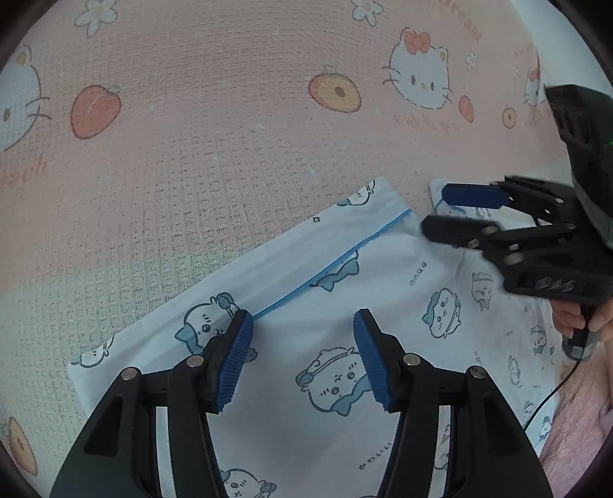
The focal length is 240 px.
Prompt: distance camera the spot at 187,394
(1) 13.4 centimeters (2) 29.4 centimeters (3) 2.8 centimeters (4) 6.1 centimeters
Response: 4

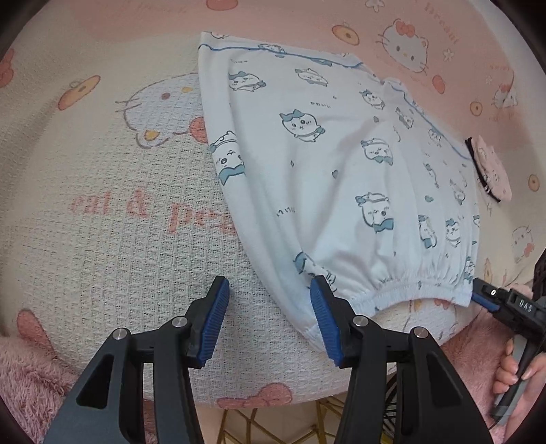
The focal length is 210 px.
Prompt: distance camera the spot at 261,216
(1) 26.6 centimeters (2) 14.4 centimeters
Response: 2

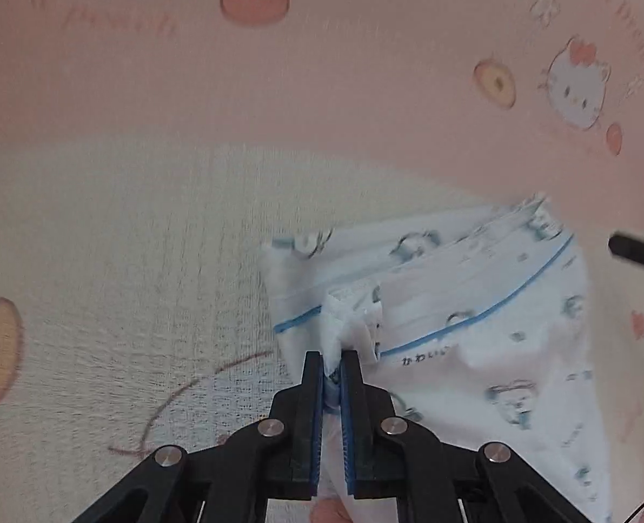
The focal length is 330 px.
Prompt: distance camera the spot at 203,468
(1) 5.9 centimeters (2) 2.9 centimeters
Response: 1

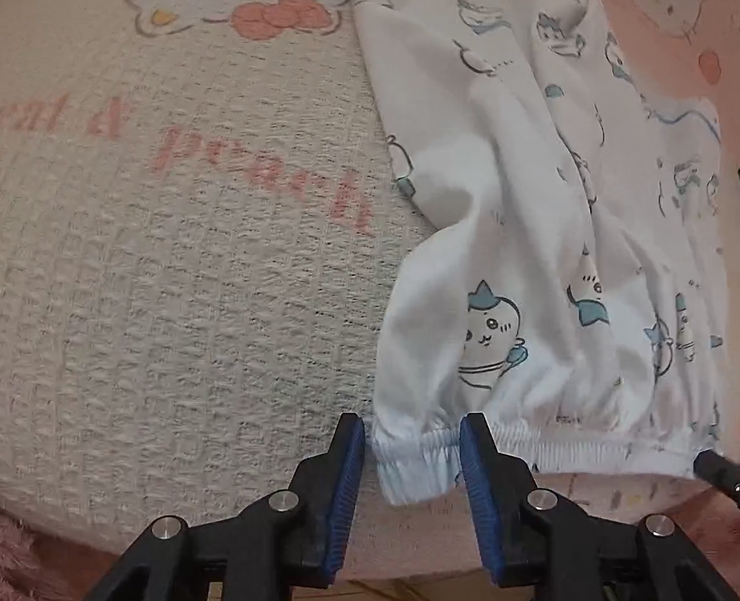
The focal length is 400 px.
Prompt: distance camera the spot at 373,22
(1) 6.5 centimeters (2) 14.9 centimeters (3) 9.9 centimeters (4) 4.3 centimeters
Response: 2

